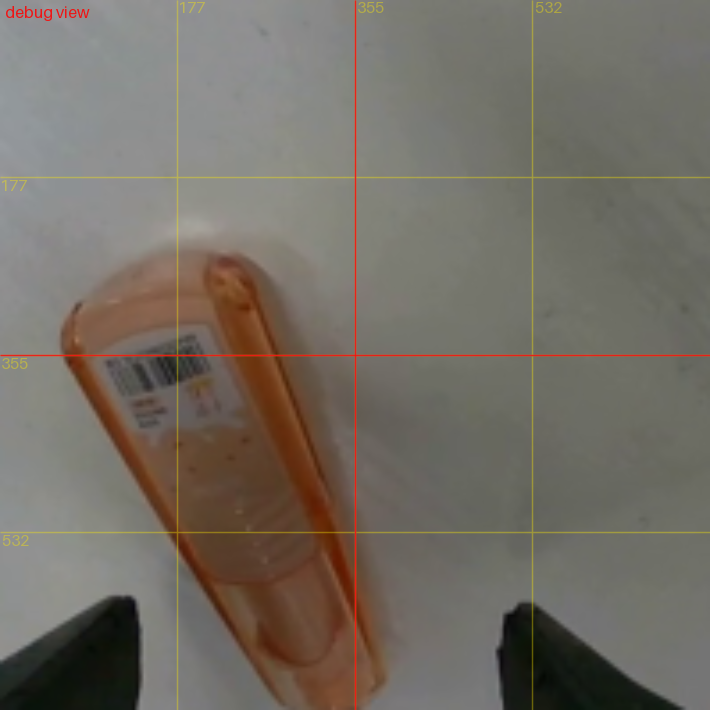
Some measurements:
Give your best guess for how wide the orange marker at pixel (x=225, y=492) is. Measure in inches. ~1.0 in
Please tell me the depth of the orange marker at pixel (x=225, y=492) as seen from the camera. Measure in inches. ~5.3 in
